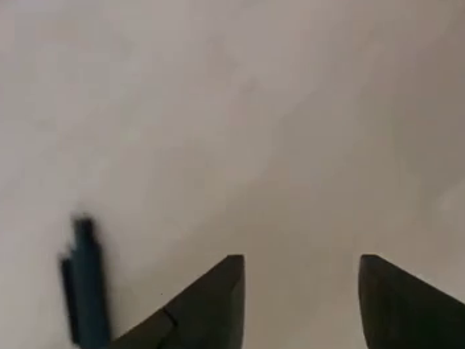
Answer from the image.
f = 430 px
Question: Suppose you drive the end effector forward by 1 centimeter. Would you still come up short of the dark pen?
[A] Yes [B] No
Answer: [A] Yes

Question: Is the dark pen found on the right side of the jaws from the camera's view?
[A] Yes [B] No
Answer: [B] No

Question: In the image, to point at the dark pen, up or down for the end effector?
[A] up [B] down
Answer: [B] down

